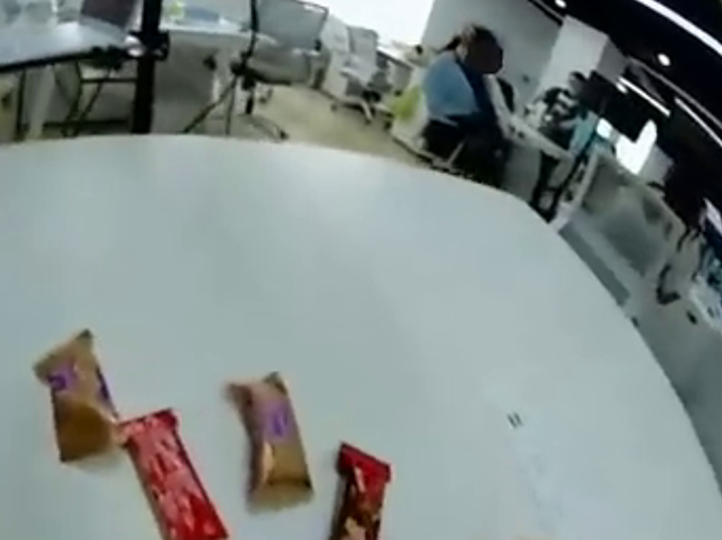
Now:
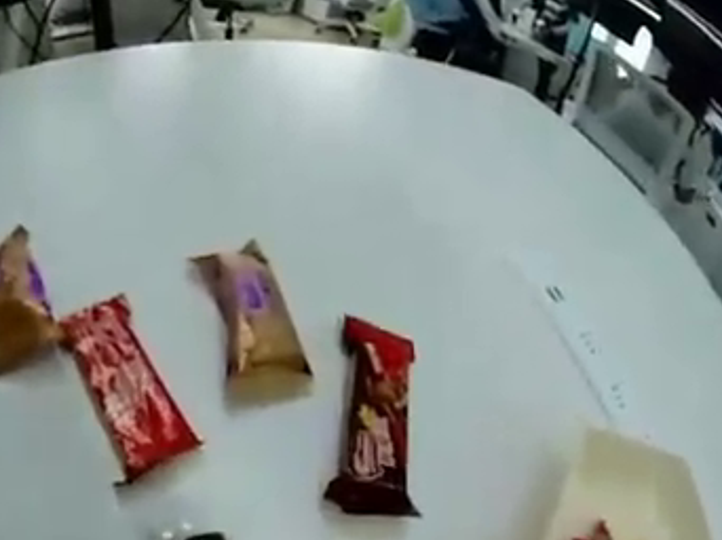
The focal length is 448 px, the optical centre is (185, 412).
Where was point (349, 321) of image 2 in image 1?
[344, 448]
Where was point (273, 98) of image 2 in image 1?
[298, 214]
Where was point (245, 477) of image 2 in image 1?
out of view
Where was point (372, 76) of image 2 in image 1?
[386, 192]
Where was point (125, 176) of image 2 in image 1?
[170, 286]
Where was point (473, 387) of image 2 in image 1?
[434, 502]
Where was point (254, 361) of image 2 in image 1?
[273, 479]
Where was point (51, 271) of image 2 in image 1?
[108, 372]
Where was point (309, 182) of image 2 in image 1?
[323, 312]
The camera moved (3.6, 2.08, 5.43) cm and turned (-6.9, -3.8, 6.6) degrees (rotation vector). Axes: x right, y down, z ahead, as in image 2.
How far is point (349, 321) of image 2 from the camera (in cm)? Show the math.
Same point in image 1: (344, 448)
Lens distortion: too large to triangulate
Estimated depth ≈ 19.3 cm
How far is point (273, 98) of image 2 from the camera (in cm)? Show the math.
Same point in image 1: (298, 214)
Lens distortion: too large to triangulate
Estimated depth ≈ 32.7 cm
